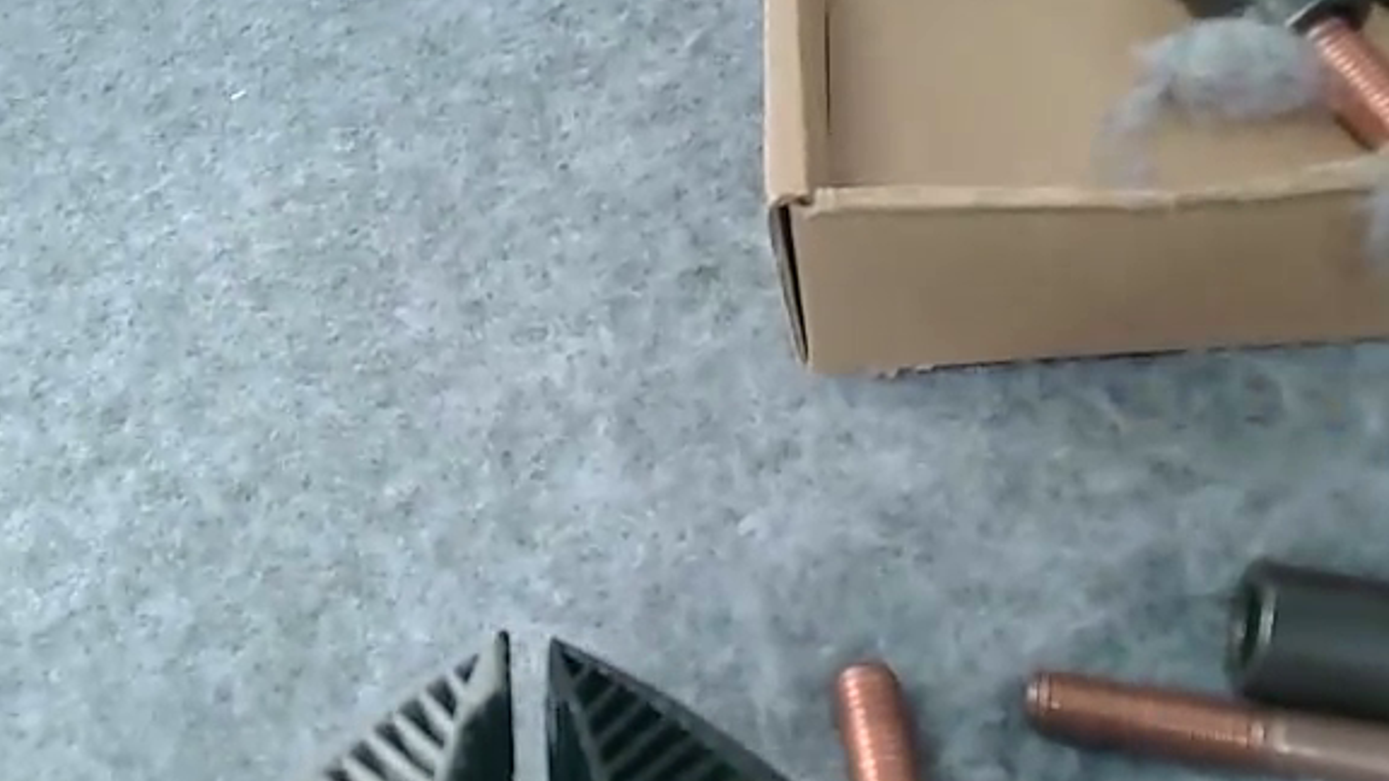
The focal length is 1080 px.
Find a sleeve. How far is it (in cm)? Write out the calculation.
Location: (1320, 639)
Edges: (1309, 709), (1330, 573)
Size in pixels = √((1330 - 1309)² + (709 - 573)²) = 138 px
Real size ≈ 1.8 cm
Depth = focal length · real size / size in pixels = 1080 · 1.8 / 138 = 14.1 cm
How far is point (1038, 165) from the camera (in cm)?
19.4
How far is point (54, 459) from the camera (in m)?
0.230
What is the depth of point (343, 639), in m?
0.194
